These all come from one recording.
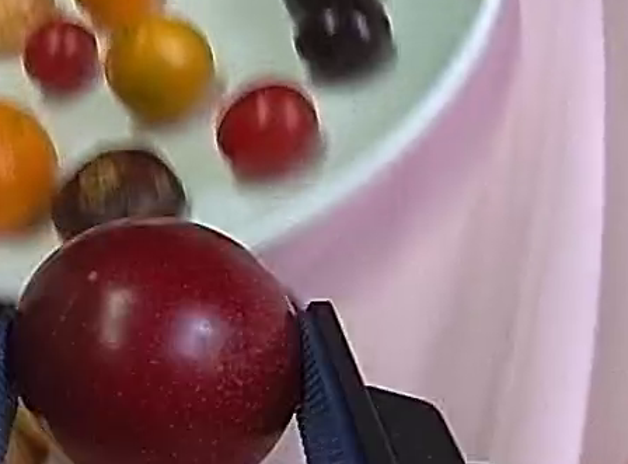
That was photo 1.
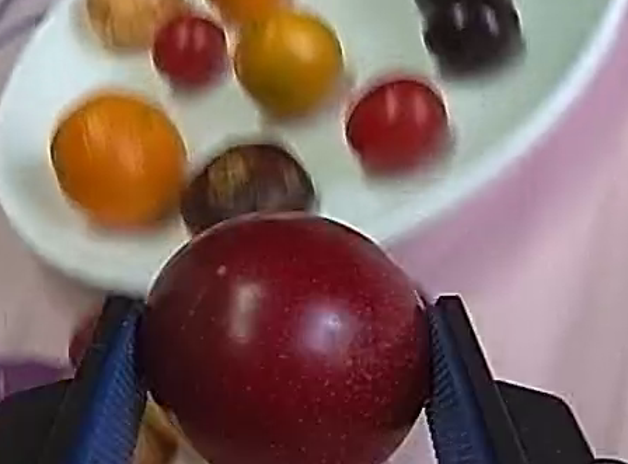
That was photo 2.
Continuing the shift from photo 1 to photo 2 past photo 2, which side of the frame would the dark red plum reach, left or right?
Right
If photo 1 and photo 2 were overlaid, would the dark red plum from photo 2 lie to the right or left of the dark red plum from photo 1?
Right
